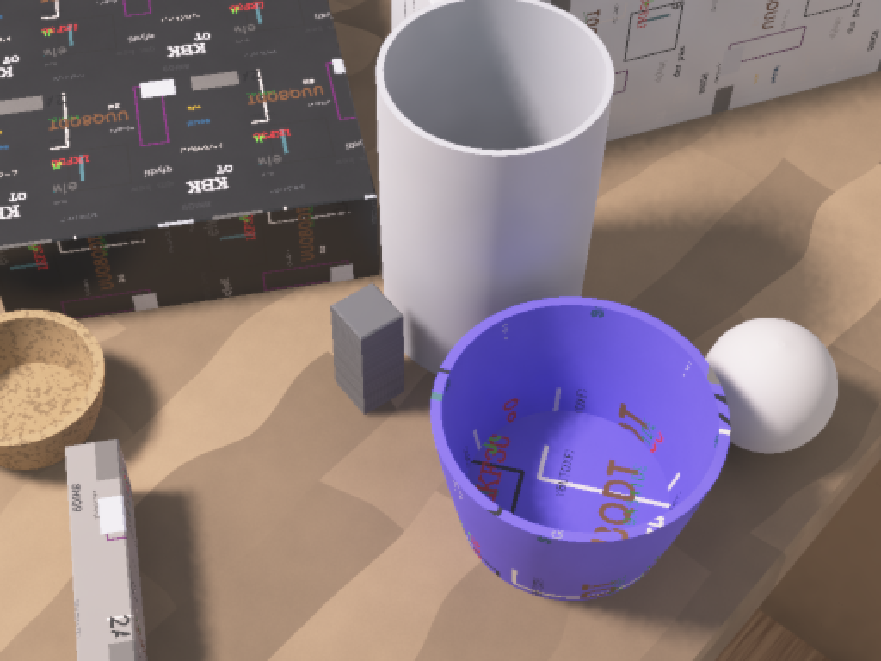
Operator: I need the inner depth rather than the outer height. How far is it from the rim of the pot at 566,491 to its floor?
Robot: About 2.3 in
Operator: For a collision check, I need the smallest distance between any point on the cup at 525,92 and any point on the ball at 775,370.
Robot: About 2.4 in
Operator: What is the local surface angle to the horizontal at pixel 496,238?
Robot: About 90 degrees
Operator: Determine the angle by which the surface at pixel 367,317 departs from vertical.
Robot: About 90 degrees
